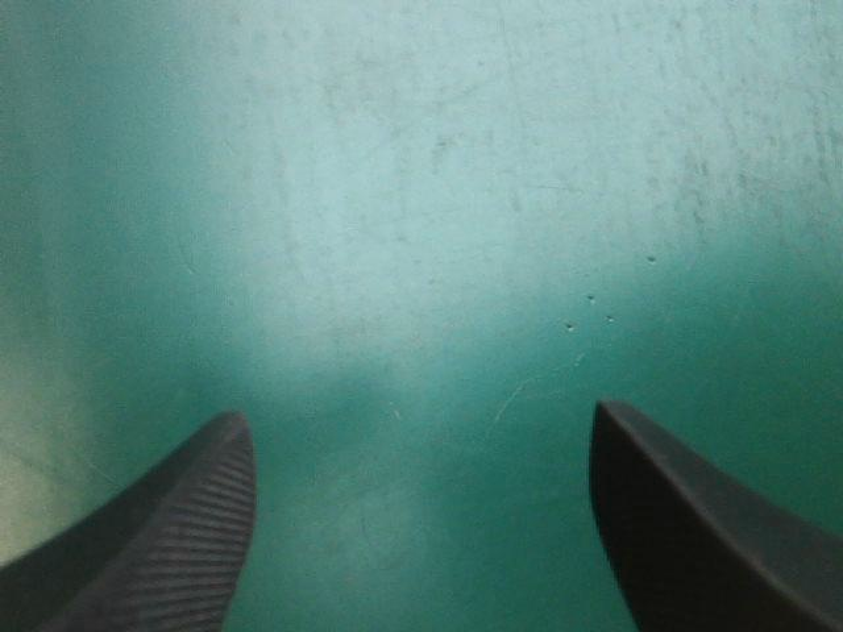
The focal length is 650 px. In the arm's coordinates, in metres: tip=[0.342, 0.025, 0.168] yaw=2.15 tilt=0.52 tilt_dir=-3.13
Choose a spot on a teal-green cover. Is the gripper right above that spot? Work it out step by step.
Teal-green cover: at (422, 198)
Spot straight below the gripper: (332, 400)
Error right in the picture ≈ 0.033 m
Error up in the picture ≈ 0.068 m
Picture right, in the arm's axes = (cos(yaw), sin(yaw)) = (cos(2.15), sin(2.15)) = (-0.547, 0.837)
Picture up, in the arm's axes = (-sin(yaw), cos(yaw)) = (-0.837, -0.547)
Move = error right · picture right + error up · picture up = 0.033 · (-0.547, 0.837) + 0.068 · (-0.837, -0.547) = (-0.075, -0.010) m
New position = tip + move = (0.342, 0.025) + (-0.075, -0.010) = (0.267, 0.015) m
Length of the move = √((-0.075)² + (-0.010)²) = 0.076 m
Lined up (within 0.02 m)? 0.076 ≥ 0.02, so no
